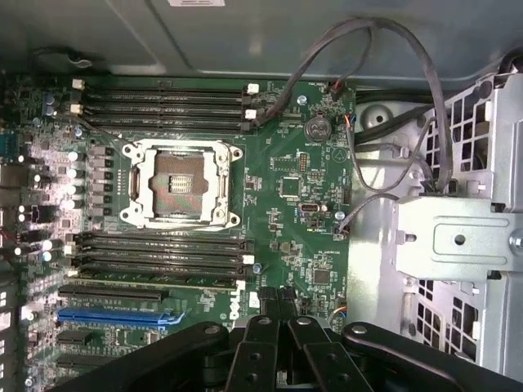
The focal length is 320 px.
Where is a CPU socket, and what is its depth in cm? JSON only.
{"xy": [178, 177], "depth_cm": 27.3}
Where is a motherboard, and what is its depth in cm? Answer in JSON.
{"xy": [153, 207], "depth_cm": 27.3}
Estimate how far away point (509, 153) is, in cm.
18.8
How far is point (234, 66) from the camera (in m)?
0.25
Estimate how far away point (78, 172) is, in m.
0.27
